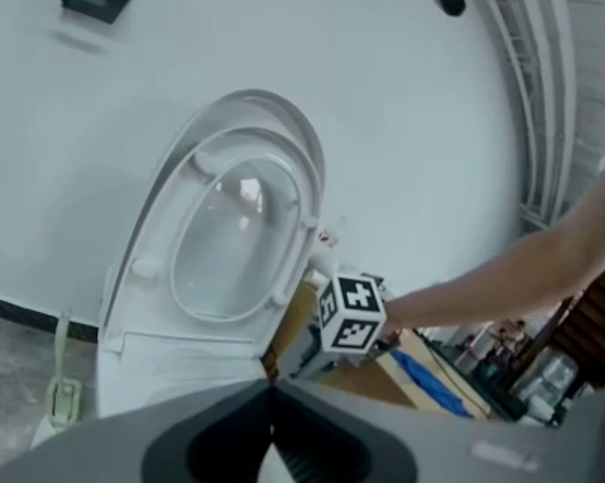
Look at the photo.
please estimate depth for point <249, 281>
In meters, please. Return JSON.
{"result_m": 0.500}

Estimate the true distance between point <310, 128> and point <249, 281>. In meters, please. Return JSON.
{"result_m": 0.366}

Is point <92, 312> nearer to the camera than point <149, 233>, or the other way round? Return JSON.
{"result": "point <149, 233>"}

Give the depth of point <359, 197> relative to the camera. In meters, please. Return JSON.
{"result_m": 0.993}

Give me the range from the camera to point <317, 330>. In meters, please. Return JSON.
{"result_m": 0.345}

